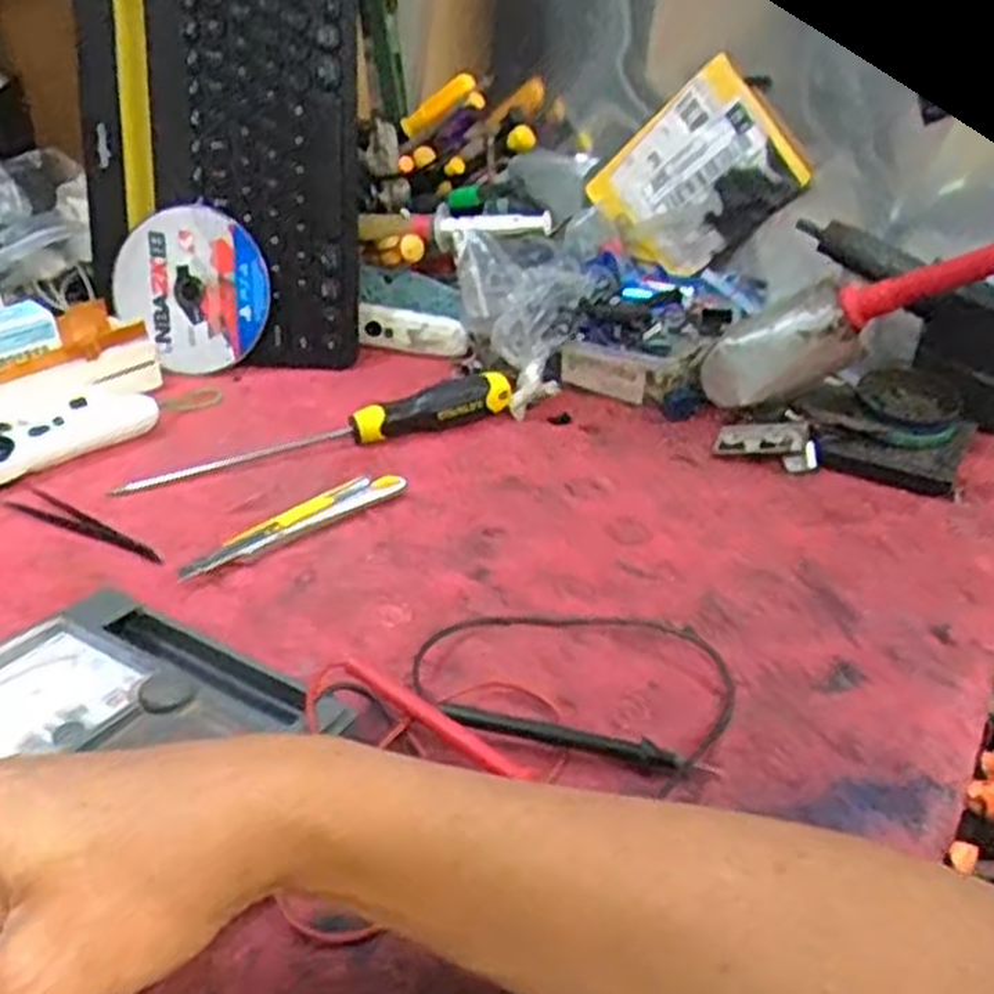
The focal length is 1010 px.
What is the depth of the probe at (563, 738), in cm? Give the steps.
Opposite edges: (440, 705), (685, 763)
True size across the line of sight ≈ 10.2 cm
Size in pixels = √((685 − 440)² + (763 − 705)²) = 252 px
Distance from the camera = focal length × true size ÷ size in pixels = 1010 × 10.2 ÷ 252 = 40.9 cm
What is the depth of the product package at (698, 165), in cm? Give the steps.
Opposite edges: (621, 241), (774, 110)
True size across the line of sight ≈ 14.7 cm
Size in pixels = √((774 − 621)² + (241 − 110)²) = 201 px
Distance from the camera = focal length × true size ÷ size in pixels = 1010 × 14.7 ÷ 201 = 73.9 cm
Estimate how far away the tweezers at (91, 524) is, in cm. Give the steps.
Opposite edges: (7, 501), (161, 564)
True size across the line of sight ≈ 9.2 cm
Size in pixels = √((161 − 7)² + (564 − 501)²) = 166 px
Distance from the camera = focal length × true size ÷ size in pixels = 1010 × 9.2 ÷ 166 = 56.0 cm
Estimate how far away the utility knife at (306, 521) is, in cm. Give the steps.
Opposite edges: (179, 573), (402, 477)
True size across the line of sight ≈ 13.2 cm
Size in pixels = √((402 − 179)² + (573 − 477)²) = 243 px
Distance from the camera = focal length × true size ÷ size in pixels = 1010 × 13.2 ÷ 243 = 54.9 cm
